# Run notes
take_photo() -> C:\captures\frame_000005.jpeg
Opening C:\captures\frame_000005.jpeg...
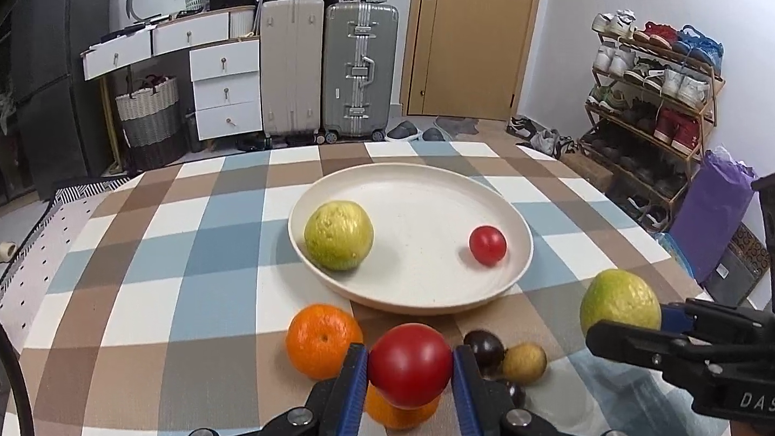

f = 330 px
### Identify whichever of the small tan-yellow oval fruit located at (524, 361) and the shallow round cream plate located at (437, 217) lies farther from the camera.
the shallow round cream plate

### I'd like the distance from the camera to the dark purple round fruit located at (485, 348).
Roughly 20.1 cm.

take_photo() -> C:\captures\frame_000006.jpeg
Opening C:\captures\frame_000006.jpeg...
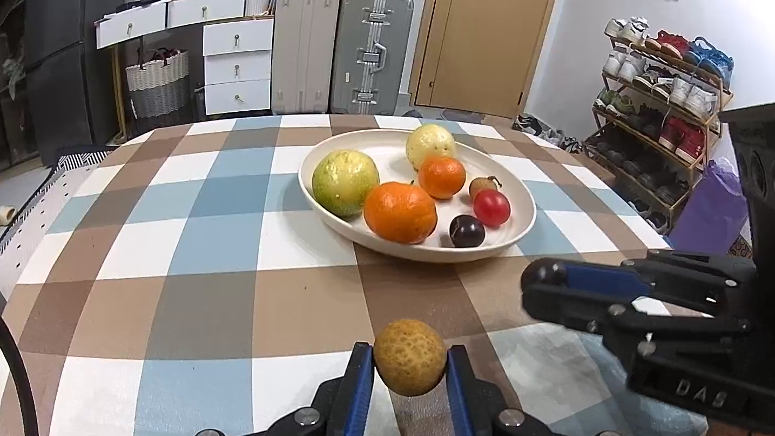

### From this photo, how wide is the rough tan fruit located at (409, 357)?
Roughly 2.4 cm.

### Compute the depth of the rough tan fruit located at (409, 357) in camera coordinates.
Estimated at 10.3 cm.

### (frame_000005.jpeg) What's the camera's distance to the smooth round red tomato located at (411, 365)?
That's 10.3 cm.

